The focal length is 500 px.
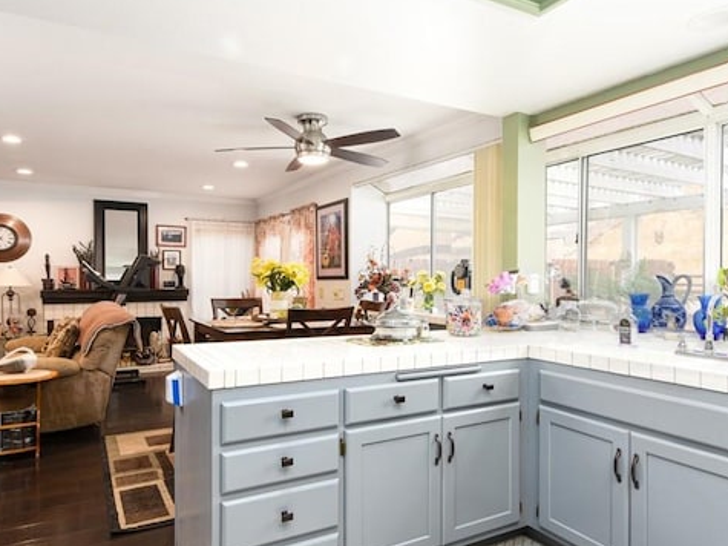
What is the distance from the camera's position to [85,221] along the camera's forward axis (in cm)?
677

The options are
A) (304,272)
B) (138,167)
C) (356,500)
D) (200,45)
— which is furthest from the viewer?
(138,167)

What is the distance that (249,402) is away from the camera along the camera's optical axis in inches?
65.5

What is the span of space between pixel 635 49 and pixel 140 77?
272cm

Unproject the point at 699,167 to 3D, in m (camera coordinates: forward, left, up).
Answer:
(2.71, -1.74, 0.54)

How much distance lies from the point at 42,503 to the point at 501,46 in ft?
10.9

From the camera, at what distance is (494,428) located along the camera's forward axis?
2237mm

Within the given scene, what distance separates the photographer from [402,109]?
3.78 m

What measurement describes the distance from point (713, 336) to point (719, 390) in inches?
26.2

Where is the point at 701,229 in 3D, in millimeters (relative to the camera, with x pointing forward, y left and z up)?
(2687, -1746, 223)

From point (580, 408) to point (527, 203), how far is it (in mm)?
1569

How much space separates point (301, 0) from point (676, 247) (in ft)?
7.58

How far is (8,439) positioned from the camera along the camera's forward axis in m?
3.31

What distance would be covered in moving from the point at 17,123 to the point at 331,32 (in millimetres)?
3207

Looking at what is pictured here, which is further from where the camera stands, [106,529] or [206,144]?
[206,144]

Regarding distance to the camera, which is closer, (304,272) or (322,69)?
(322,69)

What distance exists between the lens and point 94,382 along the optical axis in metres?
3.89

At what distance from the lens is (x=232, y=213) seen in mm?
7824

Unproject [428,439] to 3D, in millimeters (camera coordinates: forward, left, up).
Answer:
(2050, -262, -684)

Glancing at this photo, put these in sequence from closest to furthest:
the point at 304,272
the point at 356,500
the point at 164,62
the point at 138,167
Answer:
the point at 356,500 → the point at 164,62 → the point at 304,272 → the point at 138,167

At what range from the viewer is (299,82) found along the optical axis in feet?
10.5

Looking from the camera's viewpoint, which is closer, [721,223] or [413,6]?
[413,6]

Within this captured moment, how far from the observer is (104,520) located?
249 centimetres
